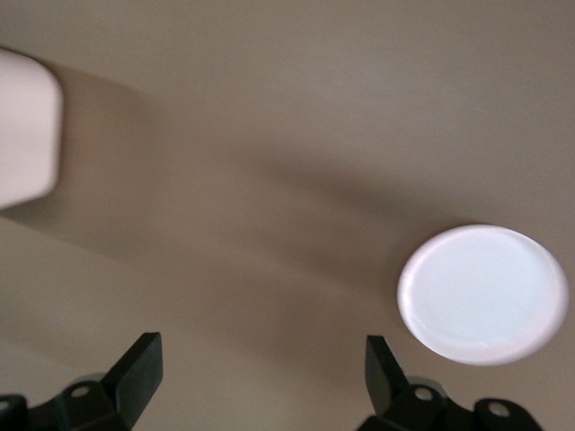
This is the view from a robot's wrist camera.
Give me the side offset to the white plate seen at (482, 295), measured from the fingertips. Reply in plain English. Measured sideways from the fingers, the position of the white plate seen at (482, 295) is 261 millimetres right.
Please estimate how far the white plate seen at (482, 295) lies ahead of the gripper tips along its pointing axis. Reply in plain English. The forward offset of the white plate seen at (482, 295) from the gripper's fingertips along the gripper's axis is 272 millimetres.
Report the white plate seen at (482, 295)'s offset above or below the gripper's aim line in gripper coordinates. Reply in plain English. The up/down move of the end effector in its own frame that lines it up with the white plate seen at (482, 295) is 74 millimetres down.
